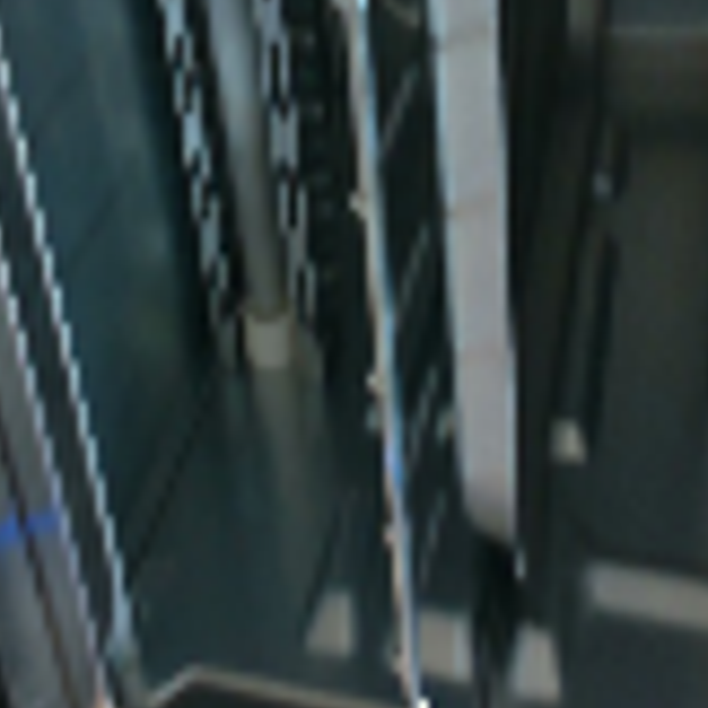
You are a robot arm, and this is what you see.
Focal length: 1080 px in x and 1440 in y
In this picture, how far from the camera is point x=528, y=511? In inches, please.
9.5 inches.
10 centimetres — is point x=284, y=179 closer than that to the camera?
No.
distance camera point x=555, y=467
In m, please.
0.269 metres.
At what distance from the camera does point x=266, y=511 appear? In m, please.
0.271 metres.
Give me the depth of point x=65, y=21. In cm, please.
23.2 centimetres.
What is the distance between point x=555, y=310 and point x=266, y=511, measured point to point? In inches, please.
3.5 inches.
